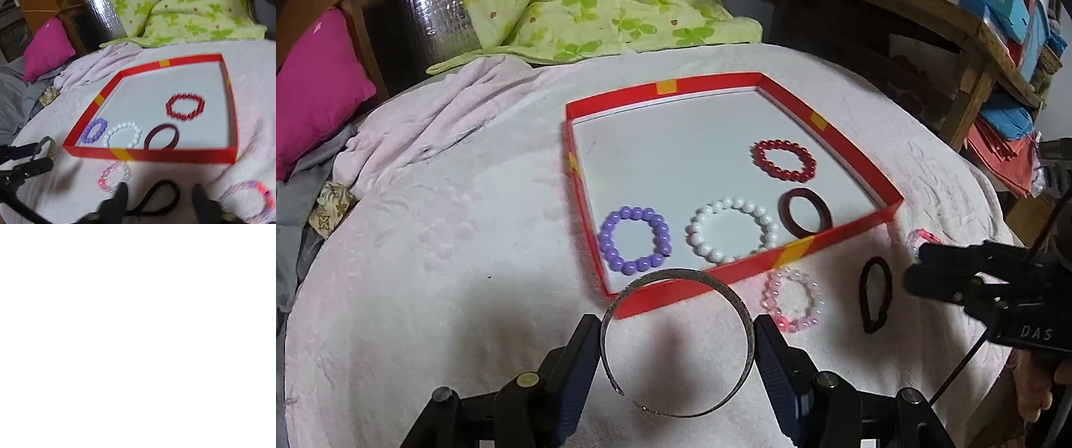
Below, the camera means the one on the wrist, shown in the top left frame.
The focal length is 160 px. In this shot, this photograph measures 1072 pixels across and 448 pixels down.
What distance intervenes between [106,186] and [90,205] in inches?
1.38

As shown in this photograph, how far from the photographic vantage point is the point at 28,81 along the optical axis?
2.670 ft

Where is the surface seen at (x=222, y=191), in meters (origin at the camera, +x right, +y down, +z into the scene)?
(0.083, 0.076, 0.126)

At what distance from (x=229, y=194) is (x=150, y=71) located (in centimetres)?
33.9

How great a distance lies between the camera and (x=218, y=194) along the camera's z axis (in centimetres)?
12.6

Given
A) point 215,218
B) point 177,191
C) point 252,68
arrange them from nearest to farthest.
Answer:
point 215,218 < point 177,191 < point 252,68

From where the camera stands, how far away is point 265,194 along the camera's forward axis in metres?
0.10

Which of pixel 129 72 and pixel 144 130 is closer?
pixel 144 130

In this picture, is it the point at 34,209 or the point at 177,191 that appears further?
the point at 34,209

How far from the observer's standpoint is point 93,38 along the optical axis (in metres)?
1.07

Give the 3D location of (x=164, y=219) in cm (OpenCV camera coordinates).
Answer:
(2.4, 10.5, 13.0)

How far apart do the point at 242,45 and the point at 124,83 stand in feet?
1.31

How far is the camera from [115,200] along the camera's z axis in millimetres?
87

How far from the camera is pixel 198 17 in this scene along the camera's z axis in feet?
2.10

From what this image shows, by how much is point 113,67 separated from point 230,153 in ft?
1.89

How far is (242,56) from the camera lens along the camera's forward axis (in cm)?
34.7

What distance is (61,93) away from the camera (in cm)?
76.0

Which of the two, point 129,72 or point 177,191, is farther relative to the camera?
point 129,72

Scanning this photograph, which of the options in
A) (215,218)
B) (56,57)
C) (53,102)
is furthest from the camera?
(56,57)

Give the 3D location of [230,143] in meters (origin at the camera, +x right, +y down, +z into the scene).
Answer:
(0.110, 0.034, 0.165)

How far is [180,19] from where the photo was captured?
0.69 metres

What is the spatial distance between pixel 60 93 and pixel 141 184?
0.75 meters

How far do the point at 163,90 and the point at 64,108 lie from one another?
35.4cm
